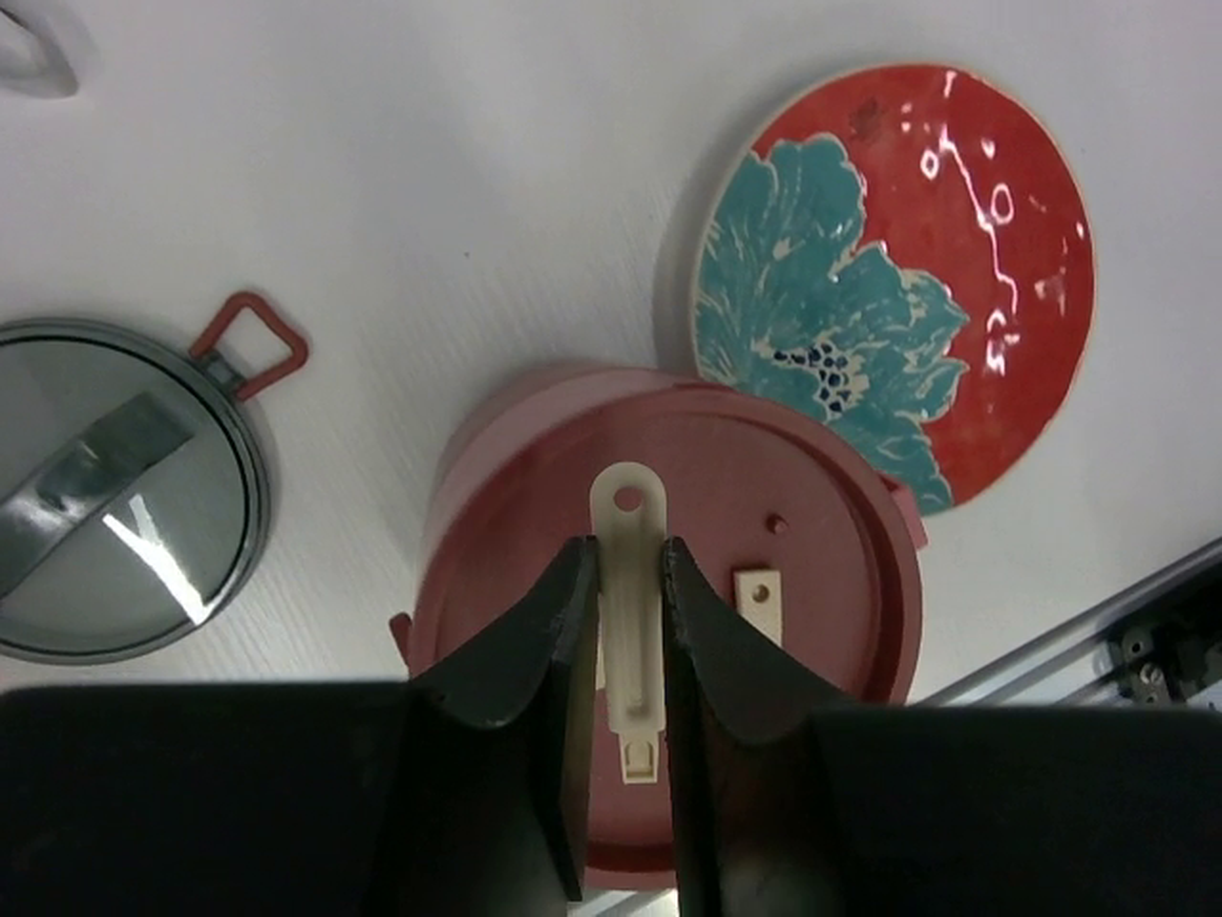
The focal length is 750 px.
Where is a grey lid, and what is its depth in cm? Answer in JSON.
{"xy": [134, 478], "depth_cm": 27.4}
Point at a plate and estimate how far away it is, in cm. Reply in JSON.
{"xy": [892, 285], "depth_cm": 36.4}
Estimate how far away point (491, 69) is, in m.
0.32
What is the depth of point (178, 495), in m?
0.31
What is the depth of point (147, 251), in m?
0.30
